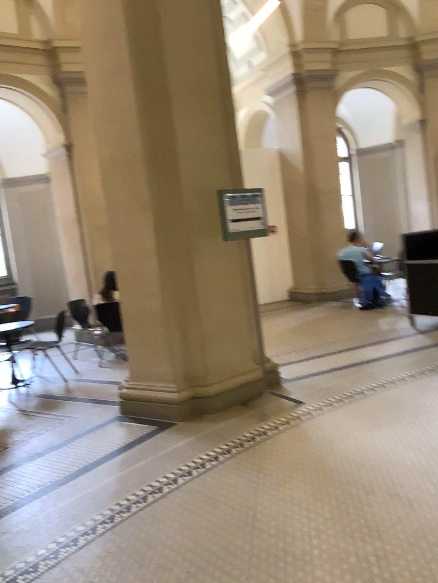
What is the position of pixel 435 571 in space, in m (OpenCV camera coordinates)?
(0.88, 1.14, 2.29)

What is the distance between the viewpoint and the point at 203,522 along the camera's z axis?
2.87 metres

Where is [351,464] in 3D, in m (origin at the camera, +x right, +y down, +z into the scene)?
(0.79, 1.03, 3.34)

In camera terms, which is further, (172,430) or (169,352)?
(169,352)

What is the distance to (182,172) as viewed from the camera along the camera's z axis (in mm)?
4592

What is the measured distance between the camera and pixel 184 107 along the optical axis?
4.60m

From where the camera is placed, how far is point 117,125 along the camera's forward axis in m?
4.58

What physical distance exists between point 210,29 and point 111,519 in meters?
3.91

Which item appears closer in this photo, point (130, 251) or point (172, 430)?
point (172, 430)

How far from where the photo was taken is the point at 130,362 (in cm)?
483

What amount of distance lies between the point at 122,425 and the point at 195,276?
1364 millimetres

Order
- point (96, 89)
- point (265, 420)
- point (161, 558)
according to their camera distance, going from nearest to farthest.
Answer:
point (161, 558)
point (265, 420)
point (96, 89)

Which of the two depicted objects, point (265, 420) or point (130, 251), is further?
point (130, 251)

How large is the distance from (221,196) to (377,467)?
227cm

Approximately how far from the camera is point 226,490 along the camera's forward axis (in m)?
3.20

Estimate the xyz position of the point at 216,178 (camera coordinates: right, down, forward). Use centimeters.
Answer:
(-2, -97, 474)

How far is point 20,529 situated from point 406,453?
7.46 ft

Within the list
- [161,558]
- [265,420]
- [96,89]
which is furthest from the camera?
[96,89]

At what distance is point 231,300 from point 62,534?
2.49 meters

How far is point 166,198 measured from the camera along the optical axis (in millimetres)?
4580

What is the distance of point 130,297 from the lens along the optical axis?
4737 mm

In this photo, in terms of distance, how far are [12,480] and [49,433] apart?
2.83 ft

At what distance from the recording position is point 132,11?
4.48 metres
